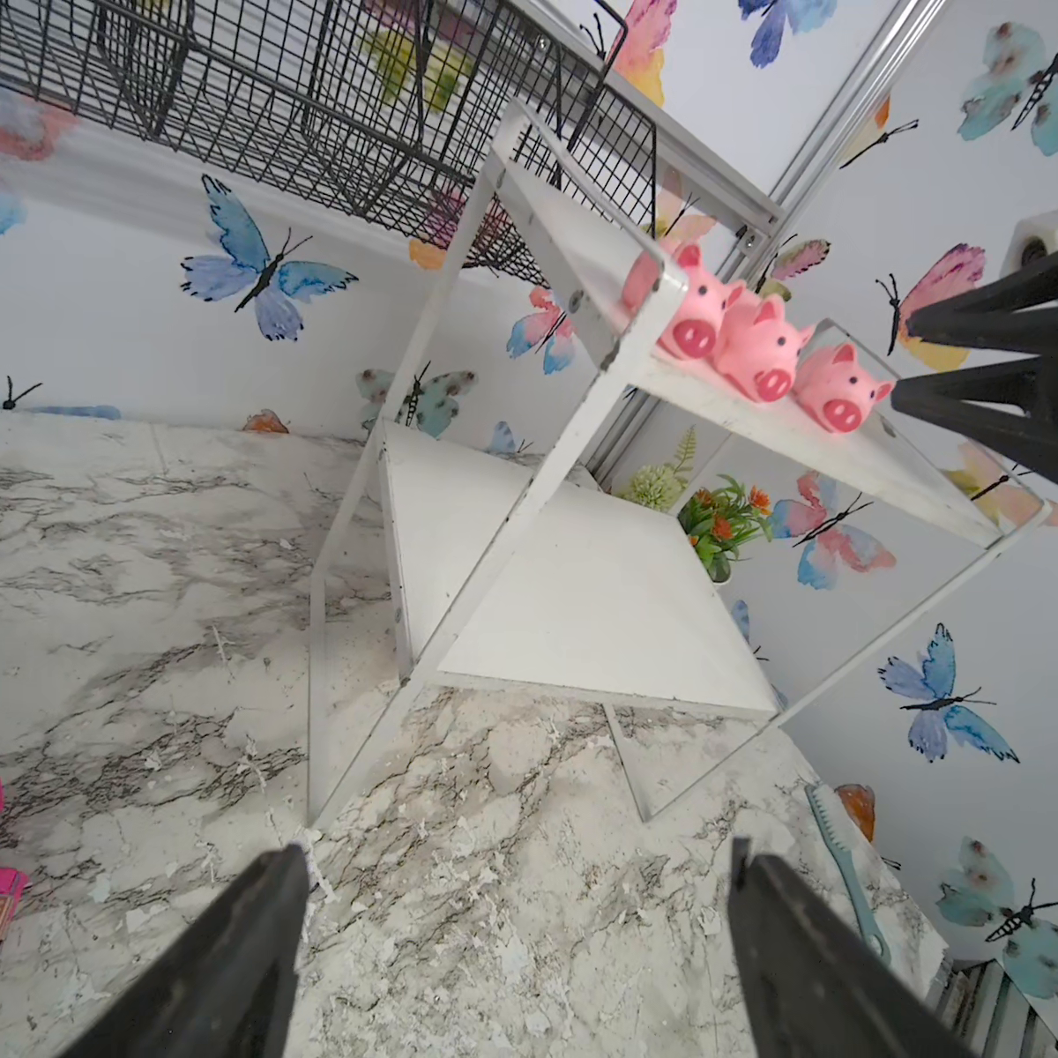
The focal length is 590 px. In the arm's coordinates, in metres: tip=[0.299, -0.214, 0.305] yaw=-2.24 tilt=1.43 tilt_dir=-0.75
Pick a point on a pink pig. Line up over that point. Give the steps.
Pink pig: pixel (762, 343)
Spot straight below the gripper: below the picture
Offset right in the picture ≈ 0.067 m
Offset up in the picture ≈ 0.164 m
Picture right, in the arm's axes = (cos(yaw), sin(yaw)) = (cos(-2.24), sin(-2.24)) = (-0.620, -0.784)
Picture up, in the arm's axes = (-sin(yaw), cos(yaw)) = (0.784, -0.620)
Move = offset right * picture right + offset up * picture up = 0.067 * (-0.620, -0.784) + 0.164 * (0.784, -0.620) = (0.087, -0.154) m
Target = tip + move = (0.299, -0.214) + (0.087, -0.154) = (0.386, -0.368) m
Distance to move = sqrt(0.087^2 + (-0.154)^2) = 0.177 m
Already lined up (within 0.02 m)? 0.177 >= 0.02, so no
